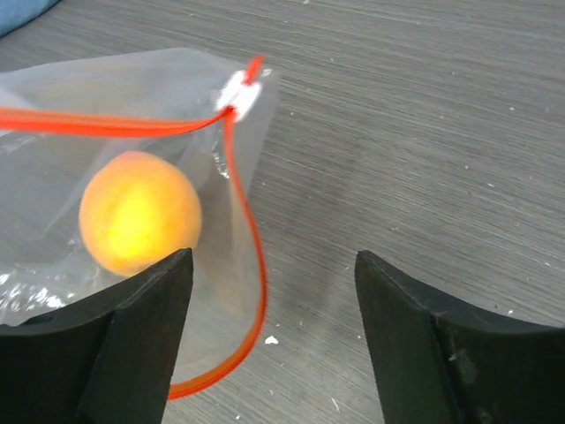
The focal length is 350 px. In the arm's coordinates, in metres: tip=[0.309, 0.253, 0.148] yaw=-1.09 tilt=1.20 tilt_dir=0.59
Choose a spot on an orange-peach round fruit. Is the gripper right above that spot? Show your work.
Orange-peach round fruit: at (139, 212)
Where the gripper would land: (321, 288)
Error right in the picture ~ -0.088 m
Error up in the picture ~ 0.036 m
Picture right, in the arm's axes = (cos(yaw), sin(yaw)) = (cos(-1.09), sin(-1.09)) = (0.462, -0.887)
Picture up, in the arm's axes = (-sin(yaw), cos(yaw)) = (0.887, 0.462)
Move = error right * picture right + error up * picture up = -0.088 * (0.462, -0.887) + 0.036 * (0.887, 0.462) = (-0.009, 0.095) m
Goal = tip + move = (0.309, 0.253) + (-0.009, 0.095) = (0.300, 0.348) m
Distance to move = sqrt((-0.009)**2 + 0.095**2) = 0.095 m
Lined up (within 0.02 m)? 0.095 >= 0.02, so no
